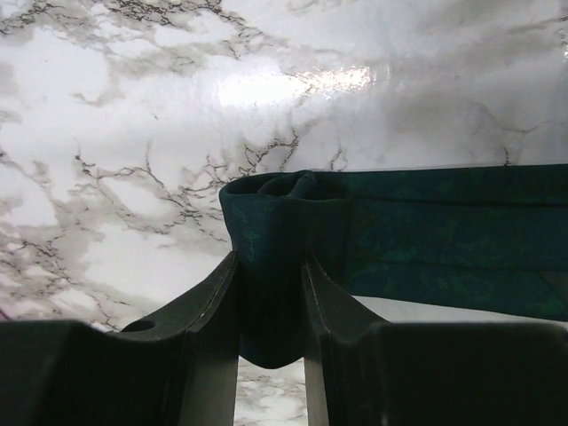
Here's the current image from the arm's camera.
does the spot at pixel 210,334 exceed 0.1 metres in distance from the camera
No.
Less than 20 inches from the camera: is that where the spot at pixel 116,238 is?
Yes.
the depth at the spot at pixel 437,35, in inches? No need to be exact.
6 inches.
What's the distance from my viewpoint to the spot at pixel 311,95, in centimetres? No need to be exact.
18 centimetres.
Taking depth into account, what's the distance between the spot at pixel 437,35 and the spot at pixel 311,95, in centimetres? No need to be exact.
6 centimetres.
